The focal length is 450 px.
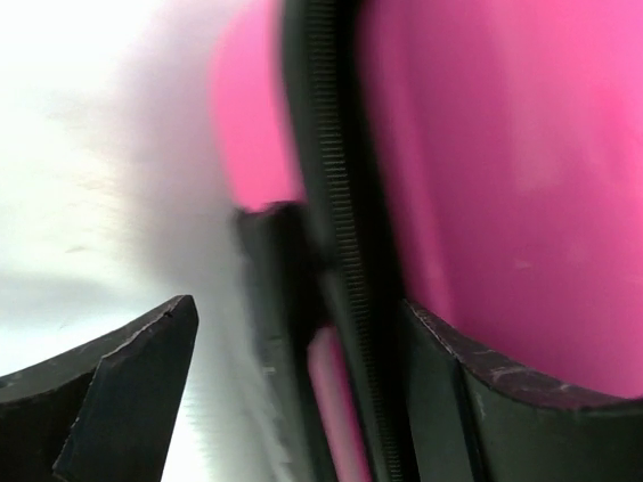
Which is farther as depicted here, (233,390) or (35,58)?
(233,390)

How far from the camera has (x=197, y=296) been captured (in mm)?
225

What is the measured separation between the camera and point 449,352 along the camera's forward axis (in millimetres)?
95

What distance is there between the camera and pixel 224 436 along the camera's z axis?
237 mm

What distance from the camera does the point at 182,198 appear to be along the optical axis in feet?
0.716

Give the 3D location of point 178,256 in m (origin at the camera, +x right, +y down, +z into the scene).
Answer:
(-0.070, 0.008, 0.218)

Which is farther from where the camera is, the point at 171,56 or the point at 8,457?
the point at 171,56

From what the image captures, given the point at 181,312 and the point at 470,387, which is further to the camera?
the point at 181,312

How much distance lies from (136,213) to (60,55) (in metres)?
0.072

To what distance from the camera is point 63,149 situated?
0.617ft

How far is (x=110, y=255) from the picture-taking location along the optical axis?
201 mm

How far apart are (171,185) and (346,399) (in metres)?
0.139

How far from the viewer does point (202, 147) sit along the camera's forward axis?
22.2 cm

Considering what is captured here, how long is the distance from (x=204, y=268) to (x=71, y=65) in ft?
0.351

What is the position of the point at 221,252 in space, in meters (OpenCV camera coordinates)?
(-0.052, 0.006, 0.231)

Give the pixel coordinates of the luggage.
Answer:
(523, 150)

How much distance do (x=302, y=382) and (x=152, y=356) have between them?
0.044m

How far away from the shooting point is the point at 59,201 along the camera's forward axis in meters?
0.188
